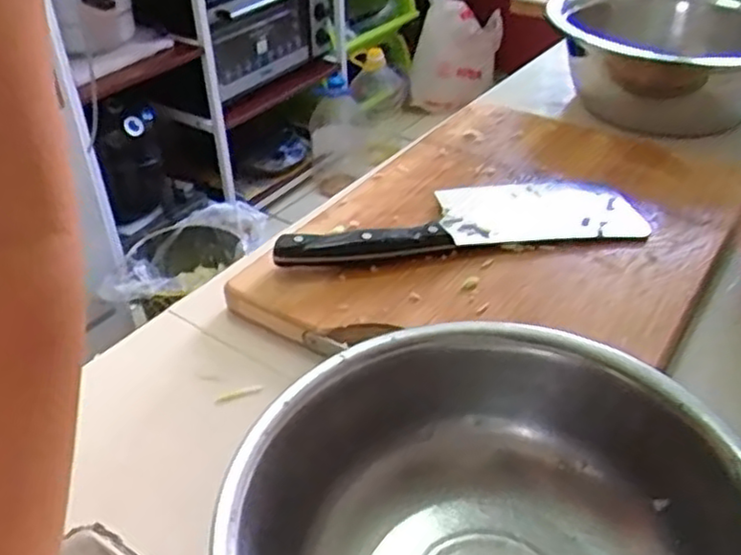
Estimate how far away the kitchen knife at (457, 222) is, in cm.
54.3
